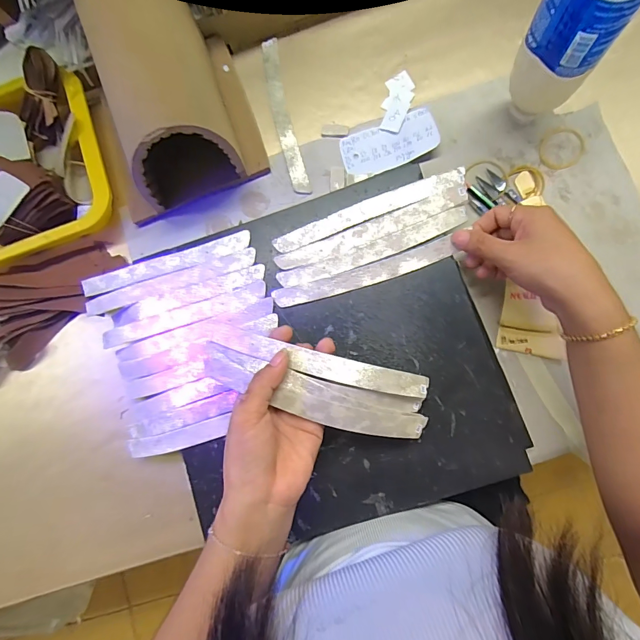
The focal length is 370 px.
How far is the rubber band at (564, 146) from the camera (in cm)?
39.7
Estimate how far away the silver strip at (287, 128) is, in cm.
42.7
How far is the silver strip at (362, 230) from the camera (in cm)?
35.8
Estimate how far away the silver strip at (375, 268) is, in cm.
35.7
